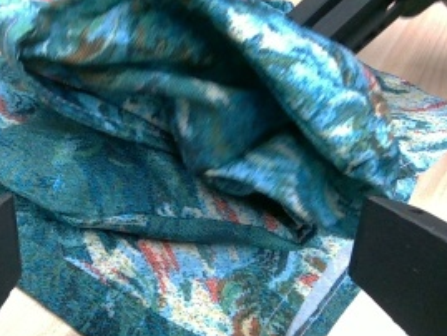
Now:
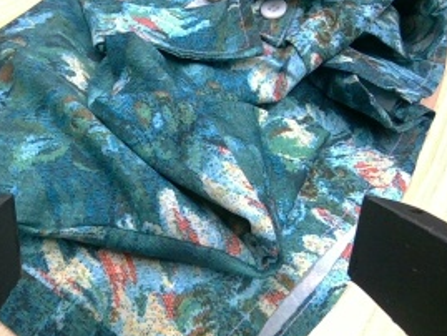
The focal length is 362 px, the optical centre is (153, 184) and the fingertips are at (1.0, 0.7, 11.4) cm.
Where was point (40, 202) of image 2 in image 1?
[83, 192]
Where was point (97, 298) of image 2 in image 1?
[143, 286]
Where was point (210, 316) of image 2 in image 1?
[251, 299]
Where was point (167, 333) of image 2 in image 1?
[213, 316]
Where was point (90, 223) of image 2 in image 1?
[132, 211]
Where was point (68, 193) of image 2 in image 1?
[109, 185]
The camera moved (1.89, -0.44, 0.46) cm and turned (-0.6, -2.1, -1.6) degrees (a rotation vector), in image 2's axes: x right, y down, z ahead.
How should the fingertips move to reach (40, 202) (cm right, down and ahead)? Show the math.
Match in image 1: (83, 192)
Lens distortion: small
Without the rotation = (83, 192) rotated by (0.6, 2.1, 1.6) degrees = (97, 186)
Shift in x = 97 − 40 = 57 px
Pixels from centre = 97 − 153 = -56 px
Depth = (focal length × move right − pixels from centre × move ahead) / shift = (362 × 1.89 − (-56) × 0.46) / 57 = (684.18 − (-25.76)) / 57 = 709.94 / 57 = 12.5 cm
Right of the camera = (x − centre x) × depth / focal length = (40 − 153) × 12.5 / 362 = -3.9 cm
Down from the camera = (y − centre y) × depth / focal length = (202 − 184) × 12.5 / 362 = 0.6 cm
From the fingertips = (right, down, depth) − fingertips = (-3.9, 0.6, 12.5) − (1.0, 0.7, 11.4) = (-4.9, -0.1, 1.1) cm
If I closed now, would that point be between the fingertips? maybe
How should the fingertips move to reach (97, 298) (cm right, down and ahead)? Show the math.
Match in image 1: (143, 286)
Lens distortion: small
Without the rotation = (143, 286) rotated by (0.6, 2.1, 1.6) degrees = (153, 282)
Shift in x = 153 − 97 = 56 px
Pixels from centre = 153 − 153 = 0 px
Depth = (focal length × move right − pixels from centre × move ahead) / shift = (362 × 1.89 − 0 × 0.46) / 56 = (684.18 − 0) / 56 = 684.18 / 56 = 12.2 cm
Right of the camera = (x − centre x) × depth / focal length = (97 − 153) × 12.2 / 362 = -1.9 cm
Down from the camera = (y − centre y) × depth / focal length = (298 − 184) × 12.2 / 362 = 3.8 cm
From the fingertips = (right, down, depth) − fingertips = (-1.9, 3.8, 12.2) − (1.0, 0.7, 11.4) = (-2.9, 3.1, 0.8) cm
If I closed now, would that point be between the fingertips? no
